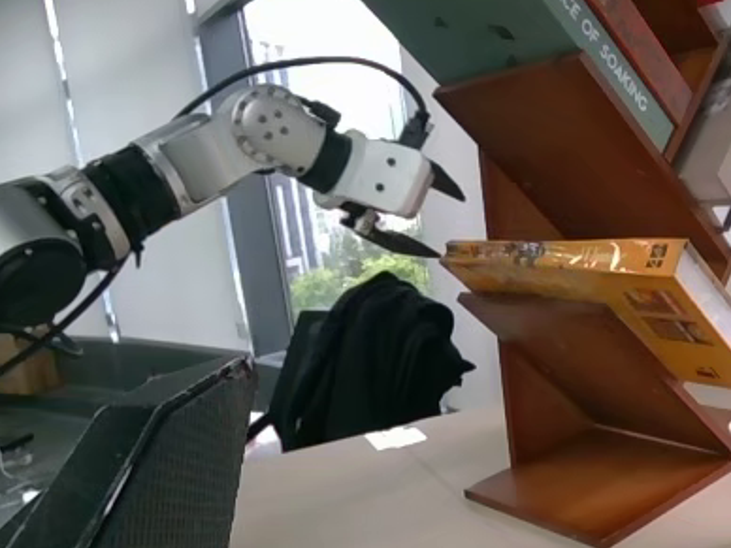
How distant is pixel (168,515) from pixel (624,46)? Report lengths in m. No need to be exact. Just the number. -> 0.47
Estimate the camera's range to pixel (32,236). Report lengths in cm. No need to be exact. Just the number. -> 44
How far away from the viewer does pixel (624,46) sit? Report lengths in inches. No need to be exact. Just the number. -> 19
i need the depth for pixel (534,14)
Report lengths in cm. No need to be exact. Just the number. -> 45
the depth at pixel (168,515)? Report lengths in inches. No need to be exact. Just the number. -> 3
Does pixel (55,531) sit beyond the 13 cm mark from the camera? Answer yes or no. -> no
